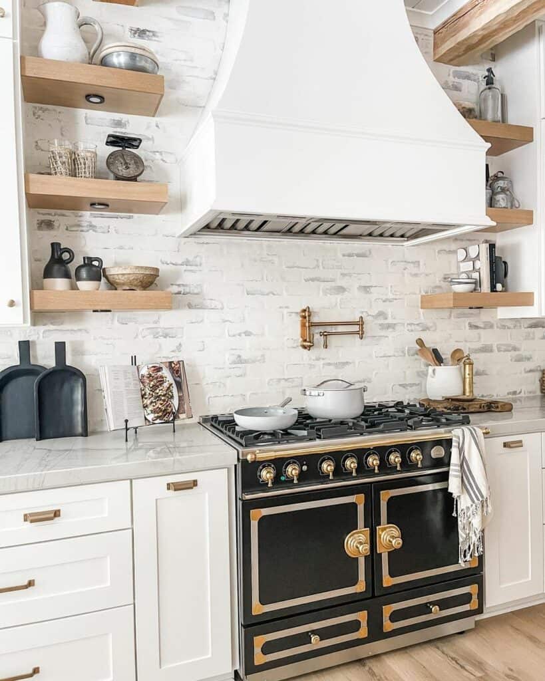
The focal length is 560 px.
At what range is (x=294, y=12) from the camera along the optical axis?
6.97 ft

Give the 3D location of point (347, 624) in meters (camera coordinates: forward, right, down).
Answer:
(2.16, 0.29, 1.10)

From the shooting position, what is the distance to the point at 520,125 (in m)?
3.01

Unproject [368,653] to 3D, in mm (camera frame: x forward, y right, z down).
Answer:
(2213, 382, 1238)

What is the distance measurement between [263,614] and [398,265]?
1819 millimetres

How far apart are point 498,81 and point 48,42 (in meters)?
2.39

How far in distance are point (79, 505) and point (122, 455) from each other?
0.22m

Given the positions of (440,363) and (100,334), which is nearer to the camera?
(100,334)

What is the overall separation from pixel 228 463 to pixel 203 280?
947 mm

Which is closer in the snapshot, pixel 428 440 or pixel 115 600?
pixel 115 600

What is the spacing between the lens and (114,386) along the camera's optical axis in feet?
7.34

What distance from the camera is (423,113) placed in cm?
235

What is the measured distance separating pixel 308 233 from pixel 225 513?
1.36 meters

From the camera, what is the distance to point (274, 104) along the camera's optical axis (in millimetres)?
2096

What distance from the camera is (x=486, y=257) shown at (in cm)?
295

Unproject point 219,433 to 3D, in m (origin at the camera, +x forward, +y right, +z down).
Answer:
(2.30, -0.22, 0.38)

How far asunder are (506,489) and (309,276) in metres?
1.33

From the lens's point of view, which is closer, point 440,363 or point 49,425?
point 49,425

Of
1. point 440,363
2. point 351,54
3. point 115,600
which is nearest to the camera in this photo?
point 115,600

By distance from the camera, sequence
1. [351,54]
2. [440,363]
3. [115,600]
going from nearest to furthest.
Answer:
[115,600] < [351,54] < [440,363]

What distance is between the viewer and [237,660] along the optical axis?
2045mm

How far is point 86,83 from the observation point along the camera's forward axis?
212cm

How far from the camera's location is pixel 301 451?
2.05 metres
